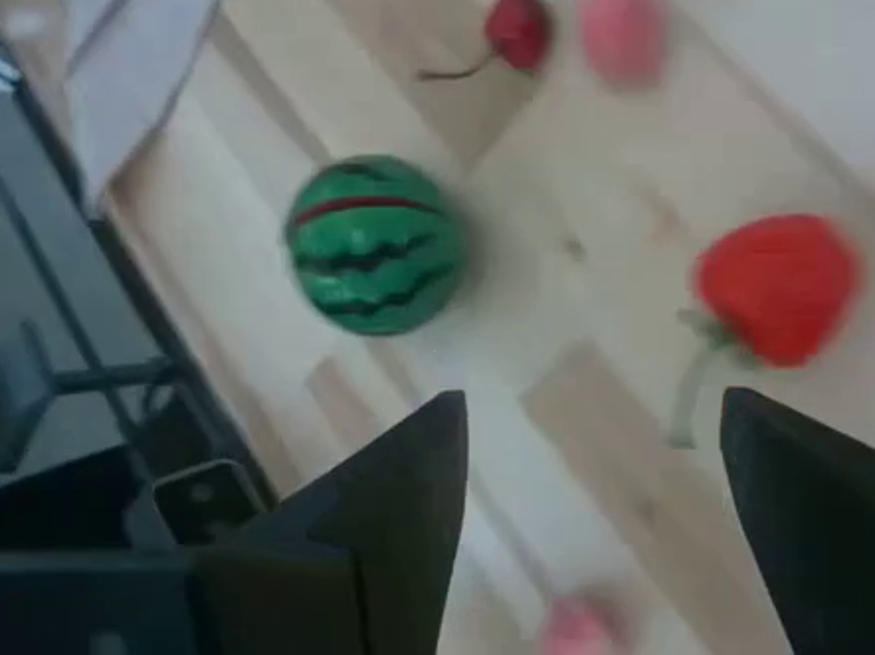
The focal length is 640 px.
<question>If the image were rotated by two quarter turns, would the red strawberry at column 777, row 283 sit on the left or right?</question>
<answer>left</answer>
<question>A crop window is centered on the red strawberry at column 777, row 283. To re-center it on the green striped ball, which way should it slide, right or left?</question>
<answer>left</answer>
